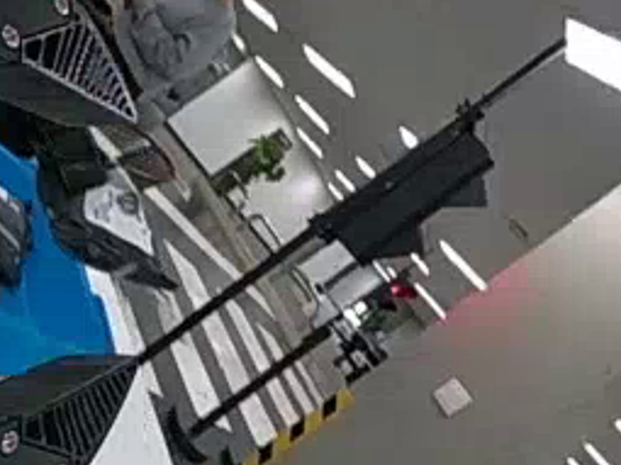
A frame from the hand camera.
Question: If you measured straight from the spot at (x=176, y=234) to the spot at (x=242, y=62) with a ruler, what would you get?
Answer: Around 3.91 meters, point to point.

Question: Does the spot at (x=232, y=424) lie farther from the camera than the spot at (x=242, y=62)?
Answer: no

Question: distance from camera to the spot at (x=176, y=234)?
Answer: Maybe 5.77 meters.

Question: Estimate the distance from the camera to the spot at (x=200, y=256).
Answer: 6.08 meters.

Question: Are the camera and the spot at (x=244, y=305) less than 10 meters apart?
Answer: yes

